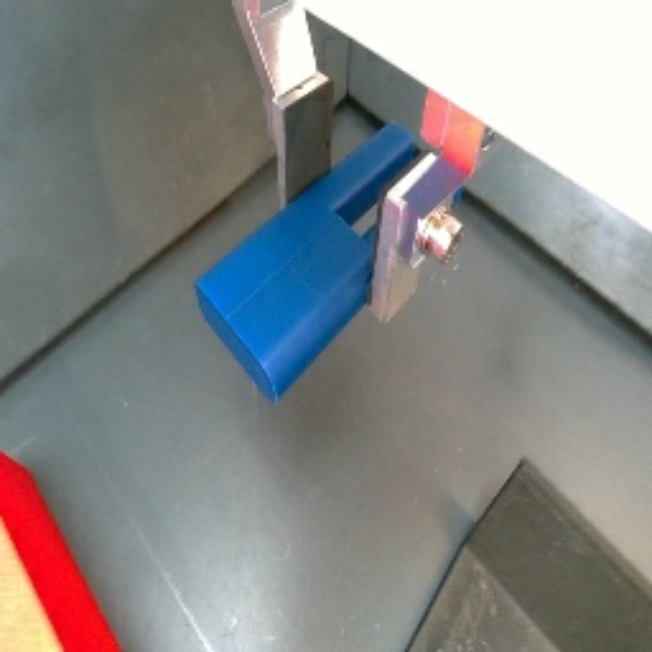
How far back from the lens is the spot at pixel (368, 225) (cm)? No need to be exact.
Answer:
Roughly 27cm.
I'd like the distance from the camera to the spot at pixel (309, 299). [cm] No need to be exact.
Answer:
I'd estimate 13cm.
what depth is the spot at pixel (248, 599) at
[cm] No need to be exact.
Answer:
18cm from the camera.
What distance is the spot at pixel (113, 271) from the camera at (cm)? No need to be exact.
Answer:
I'd say 23cm.
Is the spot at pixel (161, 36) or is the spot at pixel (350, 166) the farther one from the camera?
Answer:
The spot at pixel (161, 36) is deeper.
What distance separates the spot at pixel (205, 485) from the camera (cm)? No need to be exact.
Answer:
I'd estimate 19cm.
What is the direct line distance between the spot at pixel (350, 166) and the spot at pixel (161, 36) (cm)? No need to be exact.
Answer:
About 15cm.
